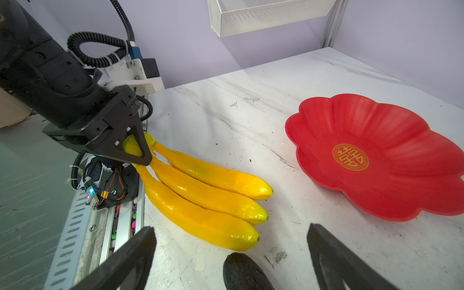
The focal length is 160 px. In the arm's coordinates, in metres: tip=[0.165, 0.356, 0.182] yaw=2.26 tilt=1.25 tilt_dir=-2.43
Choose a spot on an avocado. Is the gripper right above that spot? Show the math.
Avocado: at (243, 276)
Where the gripper would land: (236, 271)
Gap right in the picture ~ 0.009 m
Gap up in the picture ~ -0.005 m
Picture right, in the arm's axes = (cos(yaw), sin(yaw)) = (cos(2.26), sin(2.26)) = (-0.636, 0.772)
Picture up, in the arm's axes = (-sin(yaw), cos(yaw)) = (-0.772, -0.636)
Move = gap right * picture right + gap up * picture up = 0.009 * (-0.636, 0.772) + (-0.005) * (-0.772, -0.636) = (-0.002, 0.010) m
Target = tip + move = (0.165, 0.356) + (-0.002, 0.010) = (0.163, 0.366) m
Distance to move = sqrt((-0.002)**2 + 0.010**2) = 0.010 m
Lined up (within 0.02 m)? 0.010 < 0.02, so yes
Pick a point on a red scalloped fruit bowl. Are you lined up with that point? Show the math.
Red scalloped fruit bowl: at (371, 151)
Where the gripper would land: (236, 271)
Gap right in the picture ~ 0.268 m
Gap up in the picture ~ 0.173 m
Picture right, in the arm's axes = (cos(yaw), sin(yaw)) = (cos(2.26), sin(2.26)) = (-0.636, 0.772)
Picture up, in the arm's axes = (-sin(yaw), cos(yaw)) = (-0.772, -0.636)
Move = gap right * picture right + gap up * picture up = 0.268 * (-0.636, 0.772) + 0.173 * (-0.772, -0.636) = (-0.304, 0.097) m
Target = tip + move = (0.165, 0.356) + (-0.304, 0.097) = (-0.139, 0.453) m
Distance to move = sqrt((-0.304)**2 + 0.097**2) = 0.319 m
Lined up (within 0.02 m)? 0.319 >= 0.02, so no
